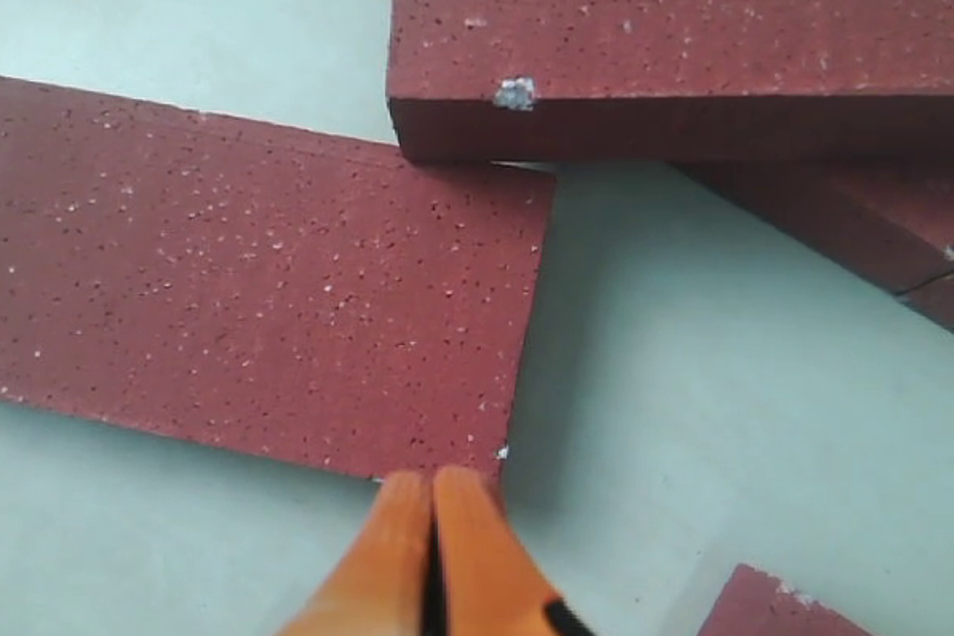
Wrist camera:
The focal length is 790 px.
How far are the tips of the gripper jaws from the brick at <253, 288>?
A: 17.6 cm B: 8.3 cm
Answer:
A
